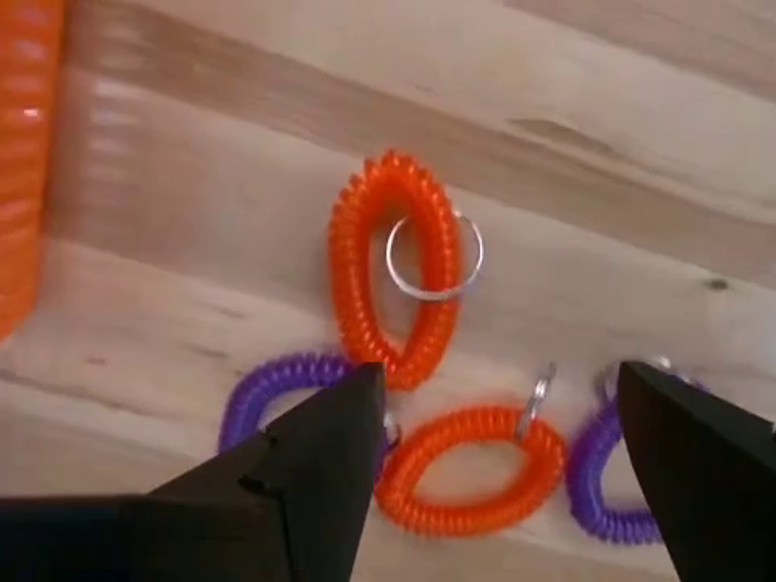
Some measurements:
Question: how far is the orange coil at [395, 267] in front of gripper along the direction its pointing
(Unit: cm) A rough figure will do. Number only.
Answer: 4

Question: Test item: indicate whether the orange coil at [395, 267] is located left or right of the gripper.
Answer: left

